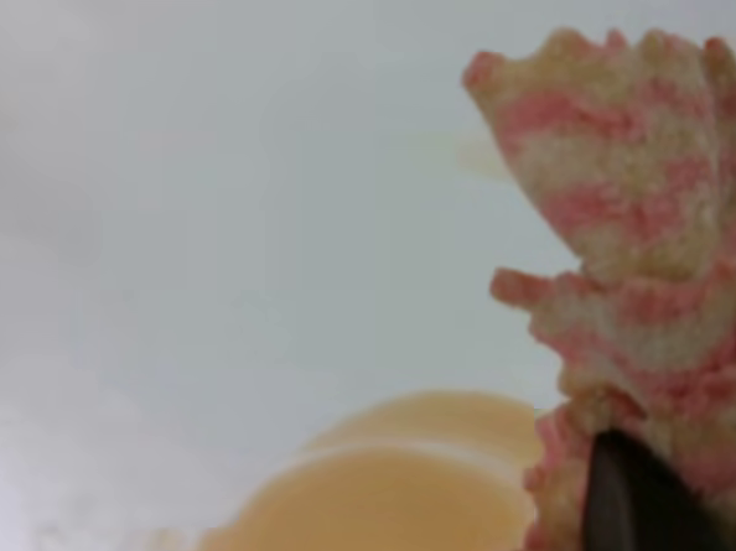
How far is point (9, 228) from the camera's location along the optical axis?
0.964 feet

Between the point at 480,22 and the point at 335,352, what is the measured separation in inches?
5.31

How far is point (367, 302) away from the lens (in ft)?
0.936

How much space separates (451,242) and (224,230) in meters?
0.087

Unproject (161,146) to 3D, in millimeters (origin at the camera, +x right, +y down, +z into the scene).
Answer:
(-79, -50, 292)

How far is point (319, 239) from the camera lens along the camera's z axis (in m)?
0.287

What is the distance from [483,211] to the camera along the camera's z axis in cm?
28.4

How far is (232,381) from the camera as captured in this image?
0.286m

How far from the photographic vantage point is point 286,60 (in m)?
0.290

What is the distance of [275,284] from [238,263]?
0.016m

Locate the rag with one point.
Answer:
(654, 281)

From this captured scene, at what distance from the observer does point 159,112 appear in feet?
0.959

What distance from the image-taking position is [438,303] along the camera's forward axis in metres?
0.283

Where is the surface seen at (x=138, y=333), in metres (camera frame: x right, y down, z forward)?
(-0.088, 0.022, 0.289)

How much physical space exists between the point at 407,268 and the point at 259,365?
6.7cm
